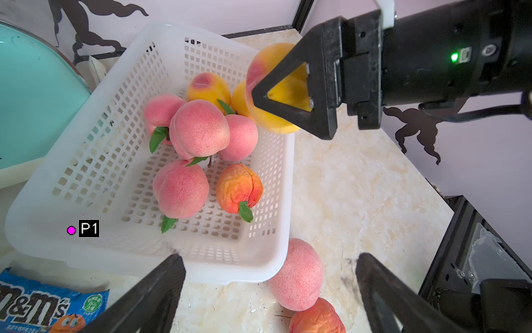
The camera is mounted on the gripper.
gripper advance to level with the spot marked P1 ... 0.07 metres
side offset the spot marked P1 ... left by 0.19 metres
